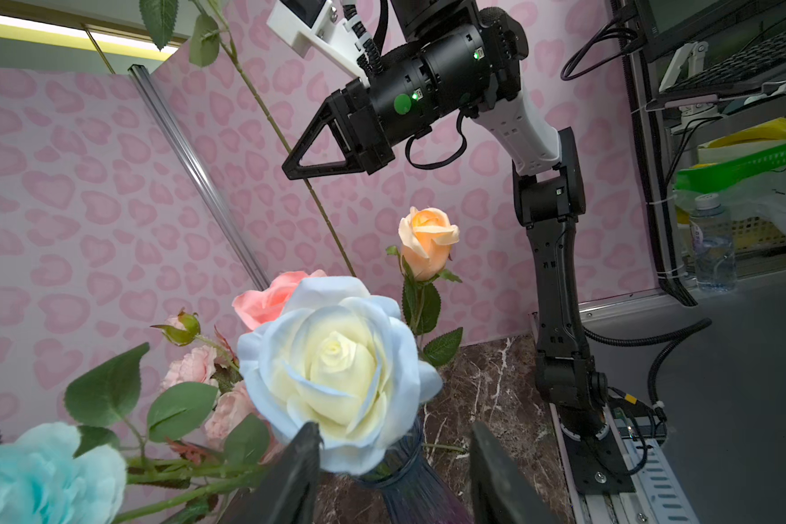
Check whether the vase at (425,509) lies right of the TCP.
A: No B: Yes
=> B
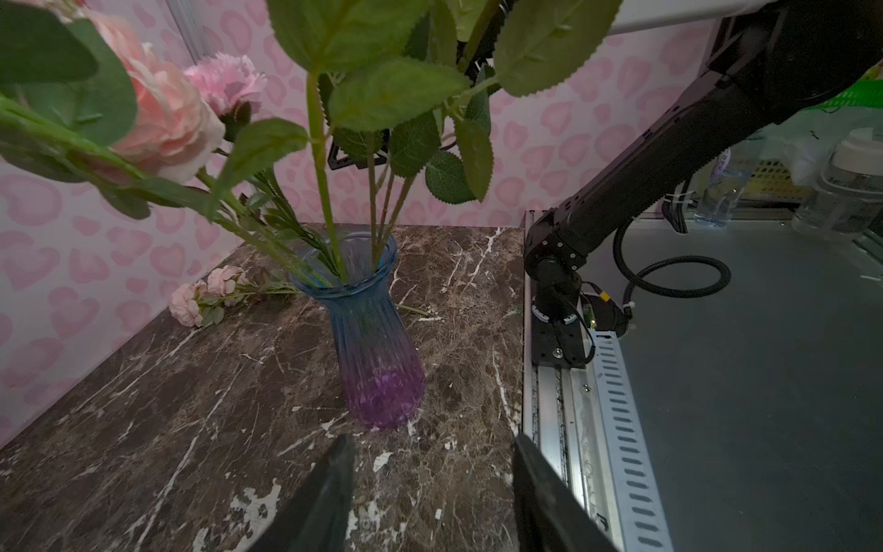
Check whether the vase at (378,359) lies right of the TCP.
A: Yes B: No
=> B
